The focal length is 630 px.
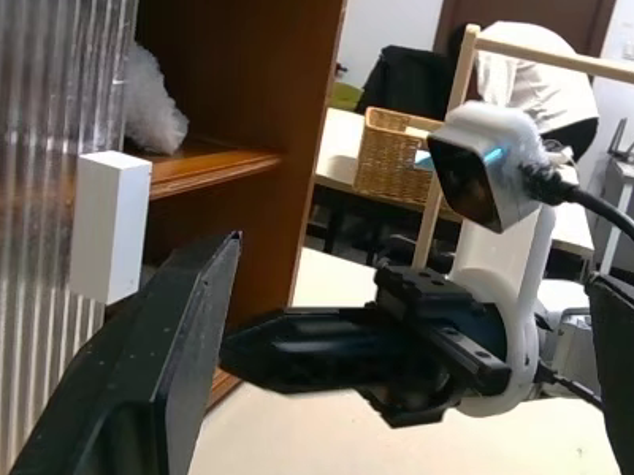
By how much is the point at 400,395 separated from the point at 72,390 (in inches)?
7.30

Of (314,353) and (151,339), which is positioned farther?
(314,353)

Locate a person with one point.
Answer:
(546, 89)

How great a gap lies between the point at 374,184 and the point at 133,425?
4.002 feet

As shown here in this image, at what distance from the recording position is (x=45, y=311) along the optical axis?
26.2 centimetres

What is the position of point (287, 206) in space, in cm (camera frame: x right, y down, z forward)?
(-2.2, -2.4, 48.7)

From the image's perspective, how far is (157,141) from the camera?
1.287ft

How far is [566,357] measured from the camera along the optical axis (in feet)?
0.887

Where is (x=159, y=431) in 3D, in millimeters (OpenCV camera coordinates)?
(-18, 23, 75)

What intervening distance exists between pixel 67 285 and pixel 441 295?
0.506ft

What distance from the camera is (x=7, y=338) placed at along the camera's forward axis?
9.73 inches

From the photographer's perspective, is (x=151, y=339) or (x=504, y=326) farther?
(x=504, y=326)

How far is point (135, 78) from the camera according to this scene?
0.370 metres

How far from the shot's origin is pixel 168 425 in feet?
0.247

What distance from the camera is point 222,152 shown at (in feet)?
1.416

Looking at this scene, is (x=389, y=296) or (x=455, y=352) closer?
(x=455, y=352)

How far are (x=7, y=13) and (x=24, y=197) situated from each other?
0.211ft

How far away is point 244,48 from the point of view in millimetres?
461
